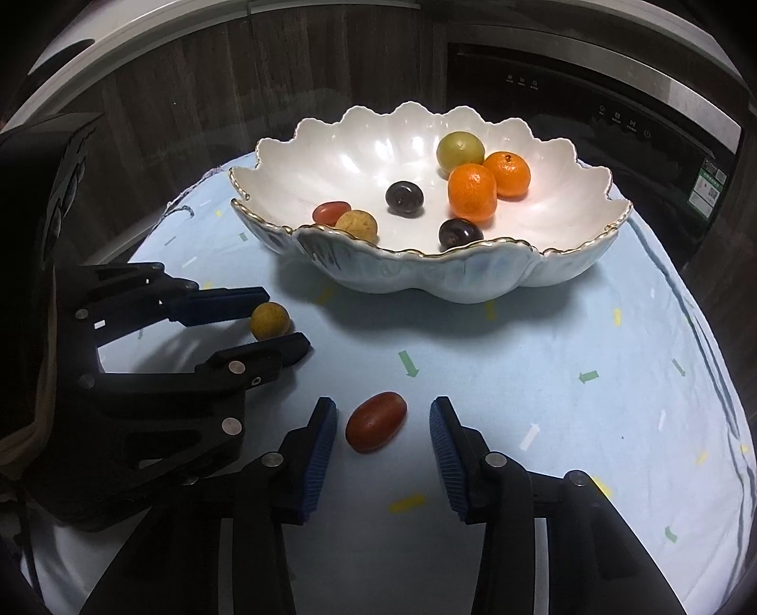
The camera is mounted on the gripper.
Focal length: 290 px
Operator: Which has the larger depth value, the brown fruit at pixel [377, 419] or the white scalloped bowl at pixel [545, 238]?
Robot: The more distant is the white scalloped bowl.
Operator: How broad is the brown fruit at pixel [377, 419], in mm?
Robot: I'd say 19 millimeters.
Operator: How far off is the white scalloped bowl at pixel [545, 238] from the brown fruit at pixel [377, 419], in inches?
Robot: About 7.0 inches.
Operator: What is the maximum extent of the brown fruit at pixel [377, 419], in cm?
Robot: I'd guess 3.0 centimeters.
